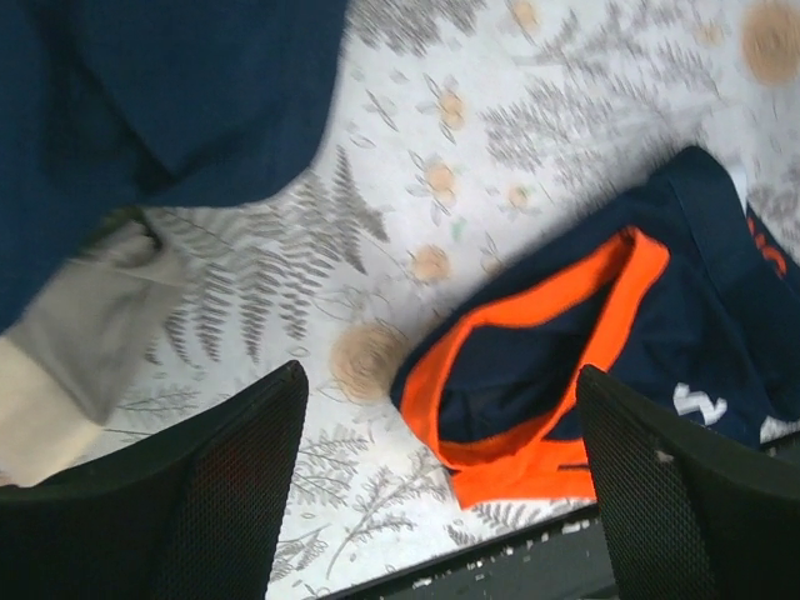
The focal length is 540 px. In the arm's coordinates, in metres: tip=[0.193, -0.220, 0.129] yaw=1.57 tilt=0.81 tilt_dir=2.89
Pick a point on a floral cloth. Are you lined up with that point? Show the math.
Floral cloth: at (516, 103)
Spot straight below the gripper: (383, 320)
Error right in the picture ≈ 0.069 m
Error up in the picture ≈ 0.110 m
Picture right, in the arm's axes = (cos(yaw), sin(yaw)) = (cos(1.57), sin(1.57)) = (0.001, 1.000)
Picture up, in the arm's axes = (-sin(yaw), cos(yaw)) = (-1.000, 0.001)
Move = error right * picture right + error up * picture up = 0.069 * (0.001, 1.000) + 0.110 * (-1.000, 0.001) = (-0.110, 0.069) m
Target = tip + move = (0.193, -0.220) + (-0.110, 0.069) = (0.083, -0.151) m
Length of the move = sqrt((-0.110)^2 + 0.069^2) = 0.130 m
Lined up (within 0.02 m)? 0.130 >= 0.02, so no
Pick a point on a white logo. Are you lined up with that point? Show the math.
White logo: at (689, 400)
Spot straight below the gripper: (383, 320)
Error right in the picture ≈ 0.178 m
Error up in the picture ≈ -0.052 m
Picture right, in the arm's axes = (cos(yaw), sin(yaw)) = (cos(1.57), sin(1.57)) = (0.001, 1.000)
Picture up, in the arm's axes = (-sin(yaw), cos(yaw)) = (-1.000, 0.001)
Move = error right * picture right + error up * picture up = 0.178 * (0.001, 1.000) + (-0.052) * (-1.000, 0.001) = (0.052, 0.178) m
Target = tip + move = (0.193, -0.220) + (0.052, 0.178) = (0.245, -0.042) m
Length of the move = sqrt(0.052^2 + 0.178^2) = 0.185 m
Lined up (within 0.02 m)? 0.185 >= 0.02, so no
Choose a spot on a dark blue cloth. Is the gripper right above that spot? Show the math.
Dark blue cloth: at (104, 105)
Spot straight below the gripper: (383, 320)
Error right in the picture ≈ -0.111 m
Error up in the picture ≈ 0.091 m
Picture right, in the arm's axes = (cos(yaw), sin(yaw)) = (cos(1.57), sin(1.57)) = (0.001, 1.000)
Picture up, in the arm's axes = (-sin(yaw), cos(yaw)) = (-1.000, 0.001)
Move = error right * picture right + error up * picture up = -0.111 * (0.001, 1.000) + 0.091 * (-1.000, 0.001) = (-0.091, -0.111) m
Target = tip + move = (0.193, -0.220) + (-0.091, -0.111) = (0.102, -0.331) m
Length of the move = sqrt((-0.091)^2 + (-0.111)^2) = 0.144 m
Lined up (within 0.02 m)? 0.144 >= 0.02, so no
